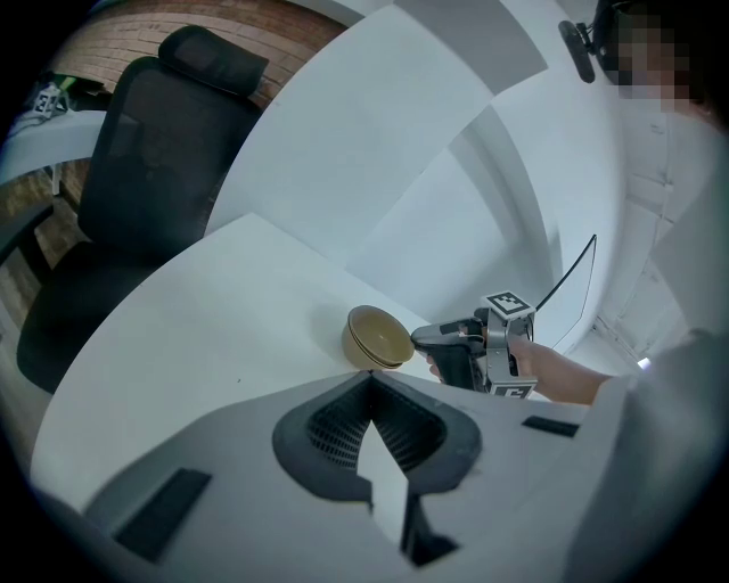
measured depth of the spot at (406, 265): 74.3 cm
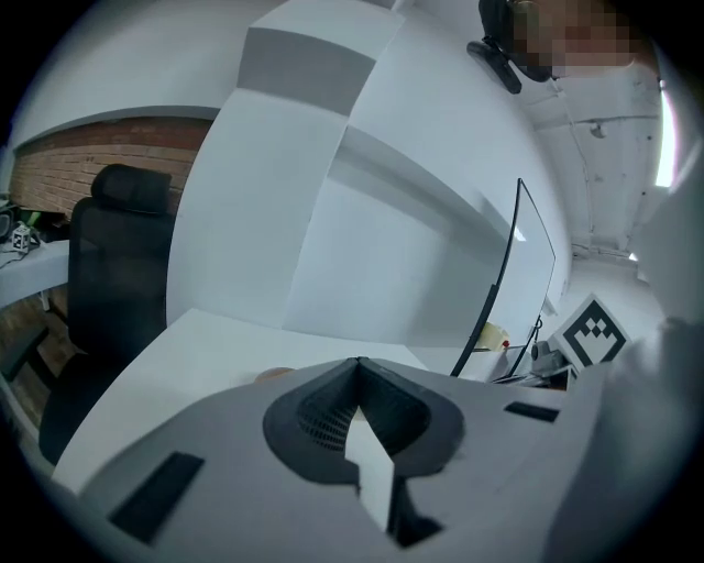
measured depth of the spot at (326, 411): 7.2 cm
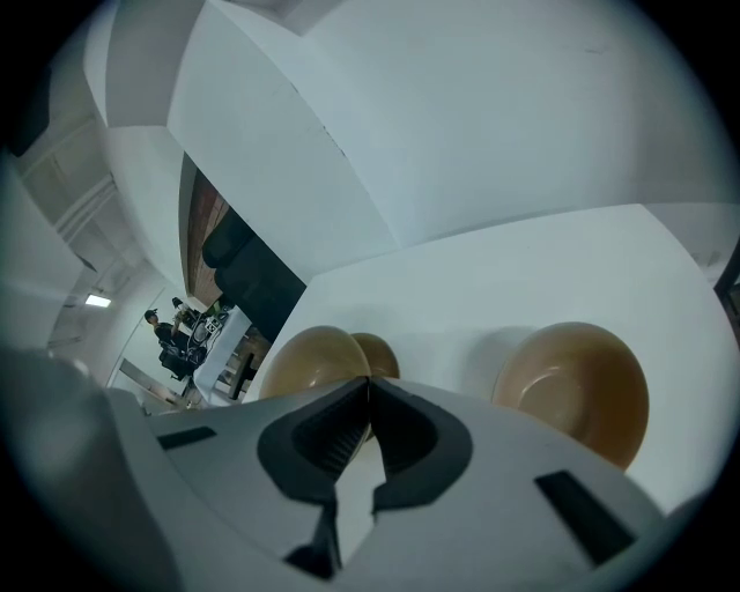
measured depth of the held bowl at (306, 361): 15.1 cm
